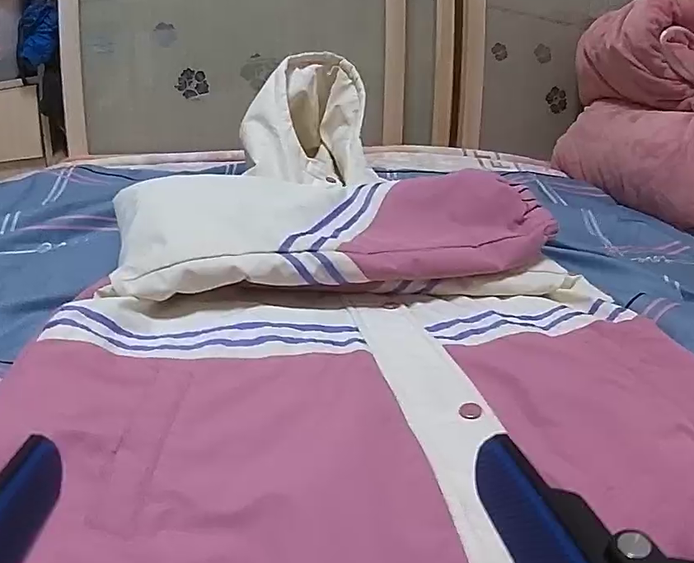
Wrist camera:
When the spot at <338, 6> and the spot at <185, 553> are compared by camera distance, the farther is the spot at <338, 6>.
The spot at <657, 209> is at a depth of 85.0 cm.
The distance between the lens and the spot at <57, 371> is 27.5 cm.
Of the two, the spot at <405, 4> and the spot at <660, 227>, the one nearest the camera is the spot at <660, 227>.
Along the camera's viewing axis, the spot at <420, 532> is 21.9 cm out.
